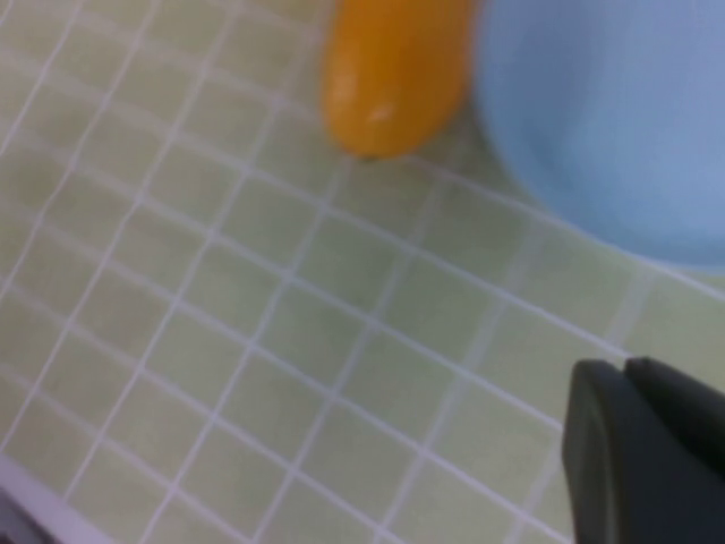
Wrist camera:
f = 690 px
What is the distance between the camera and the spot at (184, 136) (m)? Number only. 0.383
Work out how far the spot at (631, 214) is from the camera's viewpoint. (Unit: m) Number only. 0.306
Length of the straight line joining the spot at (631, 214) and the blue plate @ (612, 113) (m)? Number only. 0.050
